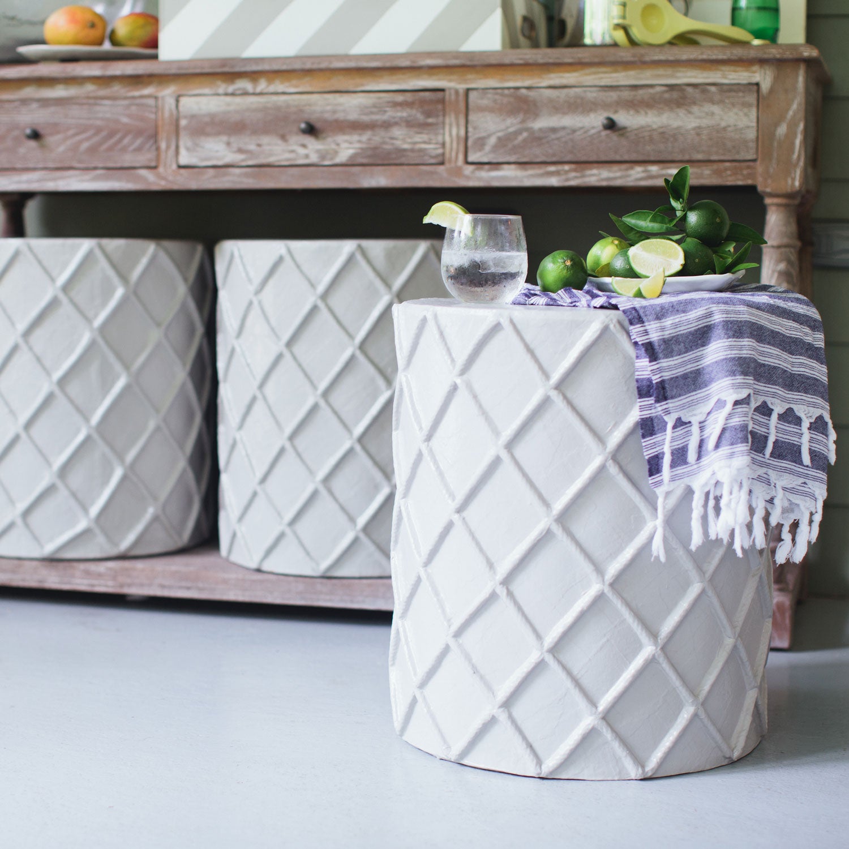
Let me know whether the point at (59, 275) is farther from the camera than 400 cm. No.
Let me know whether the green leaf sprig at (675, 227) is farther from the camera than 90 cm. Yes.
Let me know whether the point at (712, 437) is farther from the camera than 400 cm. No.
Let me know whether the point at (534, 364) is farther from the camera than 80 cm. Yes.
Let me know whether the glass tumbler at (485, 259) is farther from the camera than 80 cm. Yes.
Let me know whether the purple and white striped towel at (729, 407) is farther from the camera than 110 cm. Yes.
